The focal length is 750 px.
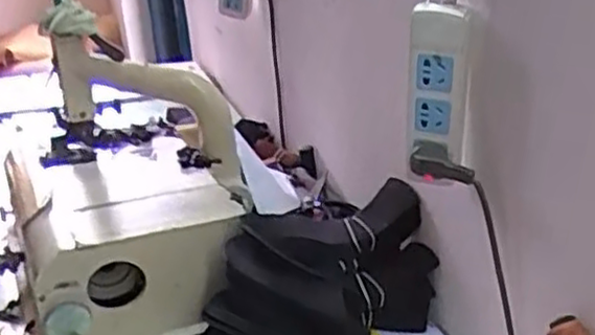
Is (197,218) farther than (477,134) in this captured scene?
Yes

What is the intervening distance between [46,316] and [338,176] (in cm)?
57.2

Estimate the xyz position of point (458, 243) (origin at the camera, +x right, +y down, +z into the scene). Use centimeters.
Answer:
(17.3, 8.1, 78.9)

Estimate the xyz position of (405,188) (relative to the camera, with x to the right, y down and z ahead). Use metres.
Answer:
(0.124, 0.025, 0.859)

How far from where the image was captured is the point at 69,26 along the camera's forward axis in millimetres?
926

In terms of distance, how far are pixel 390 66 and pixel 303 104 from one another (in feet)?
0.949

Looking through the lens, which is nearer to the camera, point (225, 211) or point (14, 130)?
point (225, 211)

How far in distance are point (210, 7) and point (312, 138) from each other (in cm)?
47.3

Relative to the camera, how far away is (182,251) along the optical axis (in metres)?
0.827

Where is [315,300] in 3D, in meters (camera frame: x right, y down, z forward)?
(0.018, 0.134, 0.753)

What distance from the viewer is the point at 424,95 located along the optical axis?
68.5 centimetres

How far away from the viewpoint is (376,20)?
91.1 centimetres

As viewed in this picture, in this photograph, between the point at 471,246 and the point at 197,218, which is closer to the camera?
the point at 471,246

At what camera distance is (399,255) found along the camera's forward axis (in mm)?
877

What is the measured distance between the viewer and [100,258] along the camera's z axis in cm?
80.7

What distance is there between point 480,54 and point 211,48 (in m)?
1.052

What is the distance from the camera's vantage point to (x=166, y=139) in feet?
3.423

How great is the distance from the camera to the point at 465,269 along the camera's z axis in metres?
0.790

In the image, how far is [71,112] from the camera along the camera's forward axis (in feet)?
3.270

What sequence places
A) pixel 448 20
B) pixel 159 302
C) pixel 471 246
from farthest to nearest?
1. pixel 159 302
2. pixel 471 246
3. pixel 448 20

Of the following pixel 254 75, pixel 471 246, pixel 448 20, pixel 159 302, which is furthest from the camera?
pixel 254 75

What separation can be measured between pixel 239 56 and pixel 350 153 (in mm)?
332

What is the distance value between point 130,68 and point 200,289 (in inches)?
11.35
